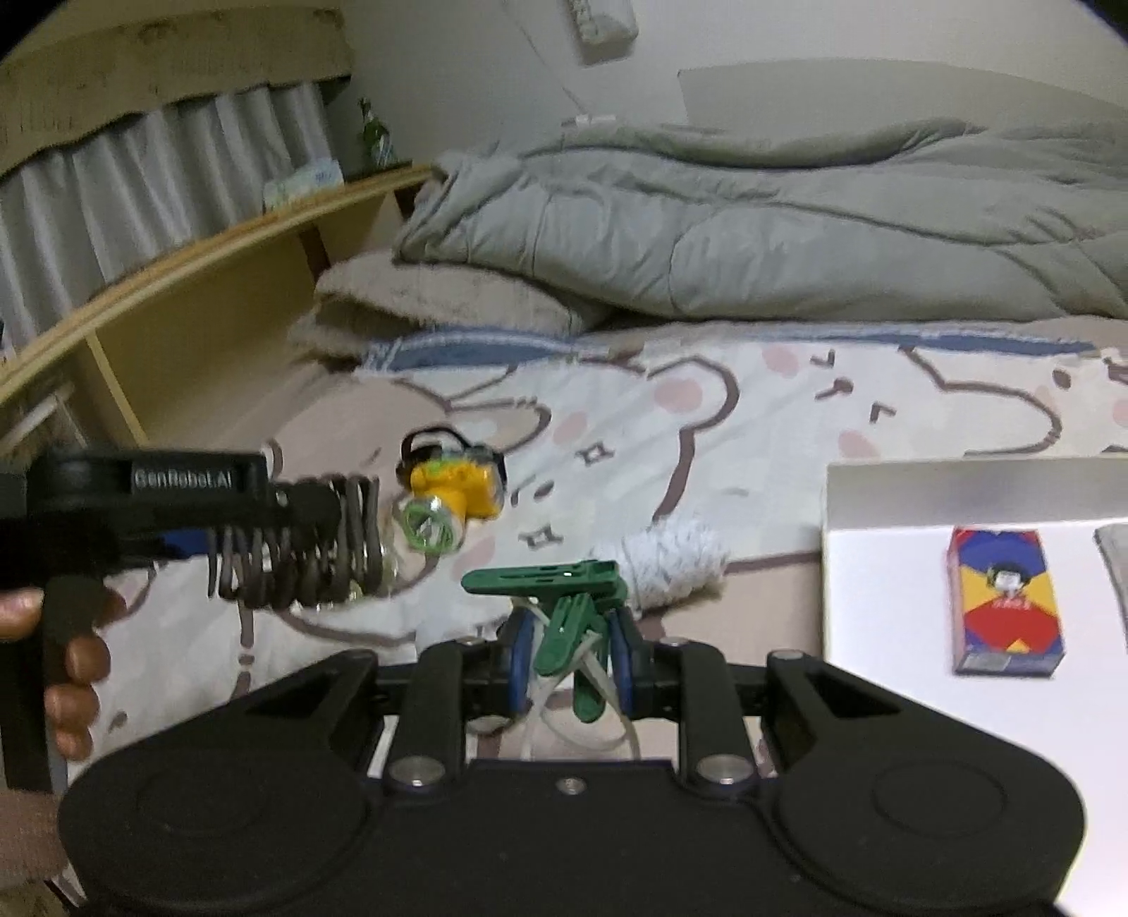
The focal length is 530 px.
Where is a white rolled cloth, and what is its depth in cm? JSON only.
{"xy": [670, 556], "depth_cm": 27.4}
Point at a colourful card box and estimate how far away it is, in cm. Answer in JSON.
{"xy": [1004, 600], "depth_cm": 19.4}
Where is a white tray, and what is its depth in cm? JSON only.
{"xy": [880, 494], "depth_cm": 27.7}
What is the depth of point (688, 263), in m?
0.633
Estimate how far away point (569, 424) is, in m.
0.490
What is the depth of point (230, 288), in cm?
84.0
